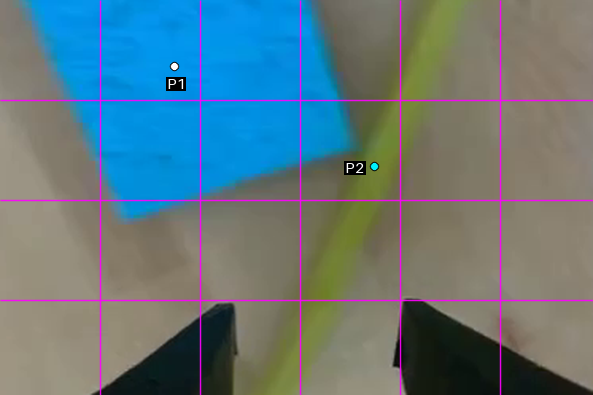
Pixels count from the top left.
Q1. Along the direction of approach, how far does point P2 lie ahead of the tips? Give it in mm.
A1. 31 millimeters

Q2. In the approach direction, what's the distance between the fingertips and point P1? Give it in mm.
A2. 26 millimeters

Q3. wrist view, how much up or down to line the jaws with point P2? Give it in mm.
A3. 27 millimeters up

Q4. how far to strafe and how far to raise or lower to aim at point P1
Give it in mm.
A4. 31 millimeters to the left, 51 millimeters up

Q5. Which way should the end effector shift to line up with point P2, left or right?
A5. Right

